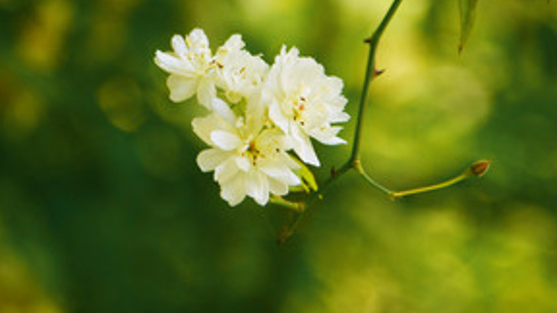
distance from the white flower cluster at (254,113) to point (283,172) - 0.014 m.
depth to the white flower at (304,103) - 0.322 m.
camera depth of the white flower cluster at (254,113) - 0.318 m.
depth of point (283,172) - 0.313 m.
straight-line distance point (254,124) to point (246,153) - 0.006 m.
